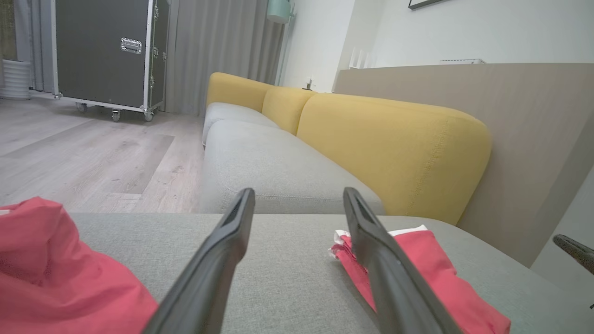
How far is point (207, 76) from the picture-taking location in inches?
122.55

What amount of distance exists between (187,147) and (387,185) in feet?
5.216

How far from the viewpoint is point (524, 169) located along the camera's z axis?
0.705 m

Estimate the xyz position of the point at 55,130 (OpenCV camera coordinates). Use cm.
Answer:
(-170.4, -33.4, 151.4)

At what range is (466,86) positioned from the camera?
907mm

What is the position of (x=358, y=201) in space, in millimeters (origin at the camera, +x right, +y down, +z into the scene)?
(27, 10, 99)

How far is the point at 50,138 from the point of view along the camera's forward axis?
4.491 ft

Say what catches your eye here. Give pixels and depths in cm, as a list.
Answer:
- yellow backrest (395, 148): 81.7 cm

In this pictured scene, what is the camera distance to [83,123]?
180.3cm

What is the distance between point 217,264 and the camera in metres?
0.070

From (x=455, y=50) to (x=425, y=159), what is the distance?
3.091 feet

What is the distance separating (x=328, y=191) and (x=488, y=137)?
0.594m

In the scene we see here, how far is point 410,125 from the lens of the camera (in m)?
0.778

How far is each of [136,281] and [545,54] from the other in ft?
4.764

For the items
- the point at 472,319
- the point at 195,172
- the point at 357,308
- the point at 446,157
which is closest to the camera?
the point at 472,319

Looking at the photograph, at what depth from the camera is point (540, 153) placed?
0.670 meters

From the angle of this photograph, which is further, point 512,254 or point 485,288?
point 512,254

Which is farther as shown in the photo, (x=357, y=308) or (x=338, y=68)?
(x=338, y=68)
